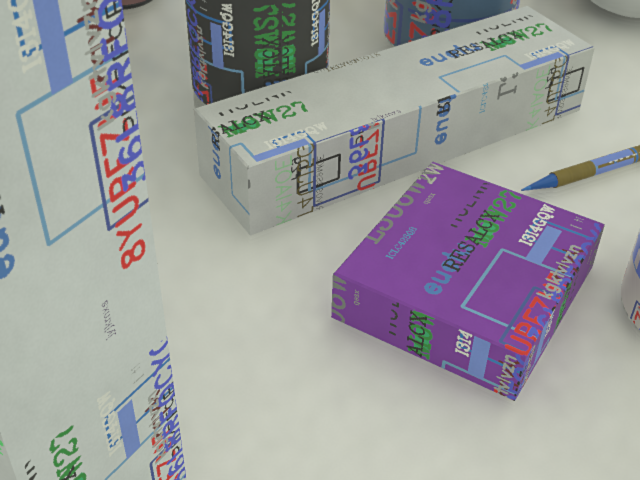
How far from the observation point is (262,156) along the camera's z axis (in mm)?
380

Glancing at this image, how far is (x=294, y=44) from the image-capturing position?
0.420m

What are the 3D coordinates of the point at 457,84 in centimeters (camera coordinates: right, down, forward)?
(6.3, -7.1, 42.4)

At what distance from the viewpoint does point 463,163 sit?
1.451 feet

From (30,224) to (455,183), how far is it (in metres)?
0.230

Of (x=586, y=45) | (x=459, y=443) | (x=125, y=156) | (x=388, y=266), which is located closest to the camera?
(x=125, y=156)

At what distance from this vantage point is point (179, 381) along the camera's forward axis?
1.112 ft

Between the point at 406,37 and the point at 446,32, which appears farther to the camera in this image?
the point at 406,37

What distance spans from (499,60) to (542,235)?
113 mm

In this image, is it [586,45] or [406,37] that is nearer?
[586,45]

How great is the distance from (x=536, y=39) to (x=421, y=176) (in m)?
0.115

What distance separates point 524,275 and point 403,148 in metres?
0.098

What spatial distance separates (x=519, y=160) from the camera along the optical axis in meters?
0.445

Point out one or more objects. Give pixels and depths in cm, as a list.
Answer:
- box (386, 115): 40.4 cm

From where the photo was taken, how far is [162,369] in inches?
10.31

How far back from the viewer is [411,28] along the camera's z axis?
1.631 feet

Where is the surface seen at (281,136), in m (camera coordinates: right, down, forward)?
(-0.016, -0.044, 0.391)

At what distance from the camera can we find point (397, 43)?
511 mm
